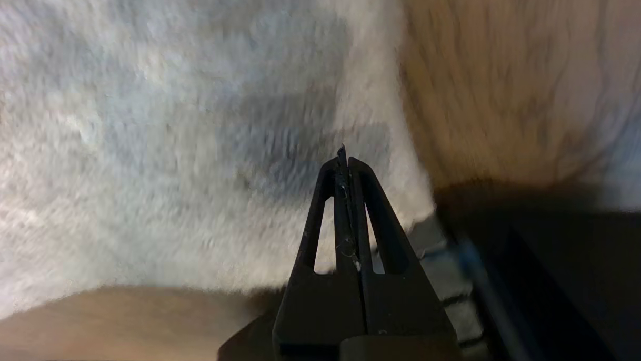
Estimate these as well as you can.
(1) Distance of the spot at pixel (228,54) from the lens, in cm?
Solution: Approx. 15.4 cm
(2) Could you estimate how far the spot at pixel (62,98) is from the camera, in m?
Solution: Approx. 0.157 m
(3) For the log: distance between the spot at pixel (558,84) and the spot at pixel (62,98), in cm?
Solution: Approx. 29.6 cm
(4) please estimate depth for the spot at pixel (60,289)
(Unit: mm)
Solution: Approx. 280 mm
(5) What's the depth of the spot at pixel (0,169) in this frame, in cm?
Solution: Approx. 18.2 cm
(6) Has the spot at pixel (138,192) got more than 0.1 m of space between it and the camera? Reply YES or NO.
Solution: YES
